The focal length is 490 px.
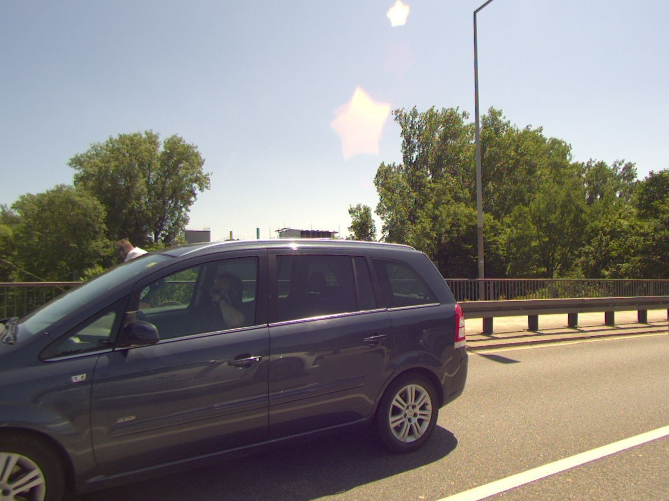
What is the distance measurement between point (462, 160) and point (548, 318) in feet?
176

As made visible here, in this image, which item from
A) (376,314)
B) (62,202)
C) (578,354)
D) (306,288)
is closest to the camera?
(306,288)

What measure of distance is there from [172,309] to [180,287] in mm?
172

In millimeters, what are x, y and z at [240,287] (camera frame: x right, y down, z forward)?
(-894, 337, 4644)

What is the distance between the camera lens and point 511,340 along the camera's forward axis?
8.83 meters

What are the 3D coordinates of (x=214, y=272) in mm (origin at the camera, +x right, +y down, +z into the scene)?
(-773, 139, 3139)

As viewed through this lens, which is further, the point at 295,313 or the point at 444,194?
the point at 444,194

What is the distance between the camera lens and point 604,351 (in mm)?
8056

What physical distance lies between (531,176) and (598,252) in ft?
95.2

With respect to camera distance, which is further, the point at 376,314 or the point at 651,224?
the point at 651,224

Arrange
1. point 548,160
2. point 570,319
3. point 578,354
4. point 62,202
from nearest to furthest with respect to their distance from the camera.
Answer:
point 578,354
point 570,319
point 548,160
point 62,202

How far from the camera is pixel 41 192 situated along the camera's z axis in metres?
78.5

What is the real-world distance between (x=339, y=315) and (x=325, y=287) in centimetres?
29

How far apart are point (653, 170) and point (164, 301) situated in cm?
3690

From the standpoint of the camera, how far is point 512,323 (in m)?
10.8

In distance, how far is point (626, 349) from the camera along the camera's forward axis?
328 inches

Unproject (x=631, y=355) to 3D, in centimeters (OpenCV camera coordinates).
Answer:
(477, 162, 770)

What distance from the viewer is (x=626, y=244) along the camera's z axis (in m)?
32.0

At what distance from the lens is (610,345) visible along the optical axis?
859 centimetres

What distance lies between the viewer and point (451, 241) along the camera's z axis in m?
54.2

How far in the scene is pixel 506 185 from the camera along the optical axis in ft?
206

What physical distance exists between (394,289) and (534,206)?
1719 inches

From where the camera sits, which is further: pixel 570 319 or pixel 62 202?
pixel 62 202
